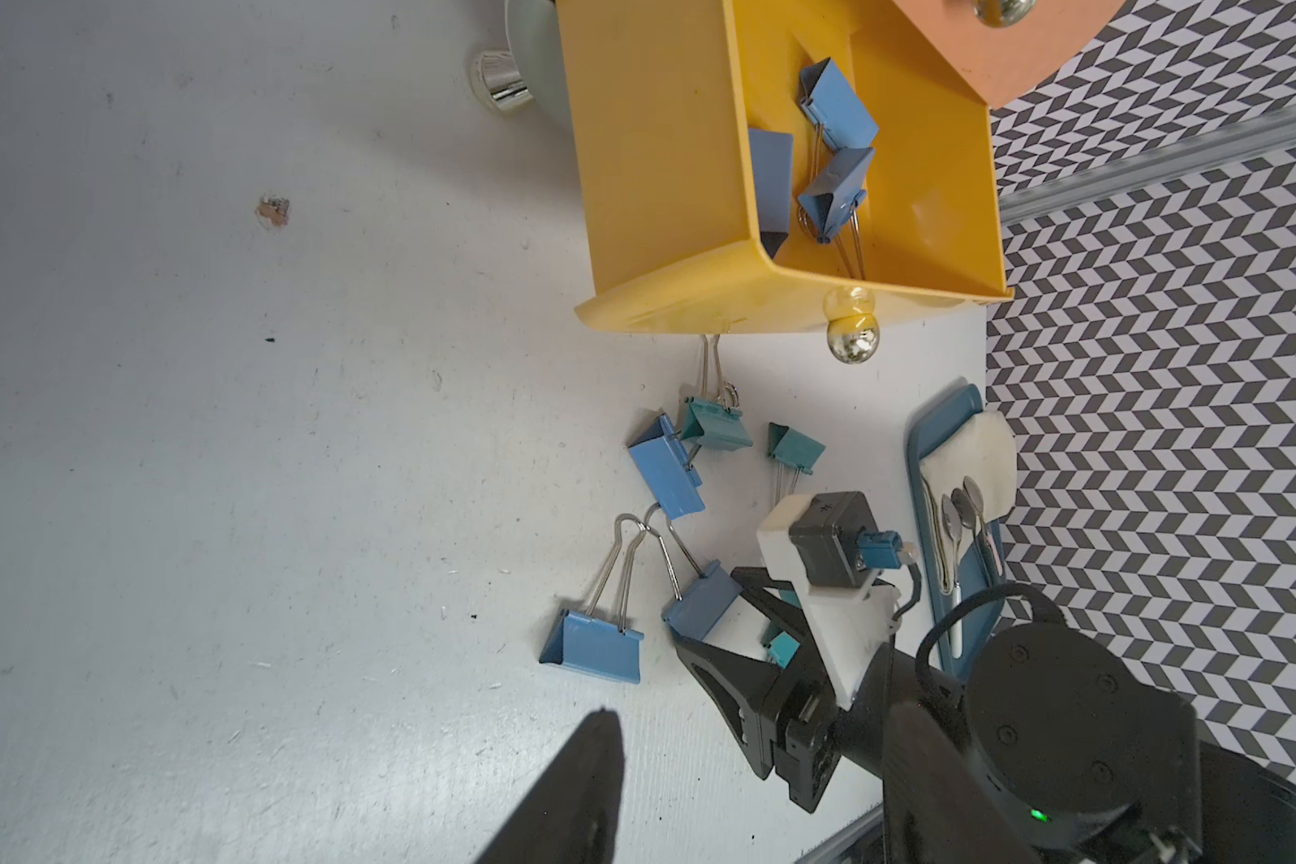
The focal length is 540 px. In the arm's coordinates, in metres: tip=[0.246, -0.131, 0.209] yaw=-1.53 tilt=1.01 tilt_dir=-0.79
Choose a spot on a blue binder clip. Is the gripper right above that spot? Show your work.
Blue binder clip: pixel (593, 646)
Going straight down, the gripper lands at: (364, 594)
Error right in the image ≈ 0.105 m
Error up in the image ≈ -0.036 m
Image right, in the arm's axes = (cos(yaw), sin(yaw)) = (cos(-1.53), sin(-1.53)) = (0.041, -0.999)
Image up, in the arm's axes = (-sin(yaw), cos(yaw)) = (0.999, 0.041)
Move = error right * image right + error up * image up = 0.105 * (0.041, -0.999) + (-0.036) * (0.999, 0.041) = (-0.032, -0.106) m
Target = tip + move = (0.246, -0.131) + (-0.032, -0.106) = (0.214, -0.237) m
Distance to move = sqrt((-0.032)^2 + (-0.106)^2) = 0.111 m
Lined up (within 0.02 m)? 0.111 >= 0.02, so no
